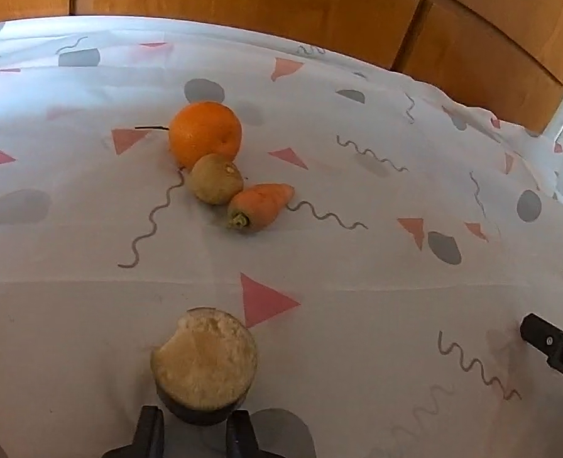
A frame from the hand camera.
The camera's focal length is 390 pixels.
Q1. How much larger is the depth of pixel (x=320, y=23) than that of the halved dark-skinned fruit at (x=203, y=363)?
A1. Around 307 millimetres

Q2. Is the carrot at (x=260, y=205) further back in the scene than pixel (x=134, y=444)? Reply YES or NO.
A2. YES

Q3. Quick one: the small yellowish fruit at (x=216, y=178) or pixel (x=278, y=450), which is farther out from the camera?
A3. The small yellowish fruit at (x=216, y=178)

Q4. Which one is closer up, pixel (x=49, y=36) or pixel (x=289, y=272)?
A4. Pixel (x=289, y=272)

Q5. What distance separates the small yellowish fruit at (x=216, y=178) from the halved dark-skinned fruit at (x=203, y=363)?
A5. Around 105 millimetres

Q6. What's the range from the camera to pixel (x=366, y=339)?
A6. Around 163 millimetres

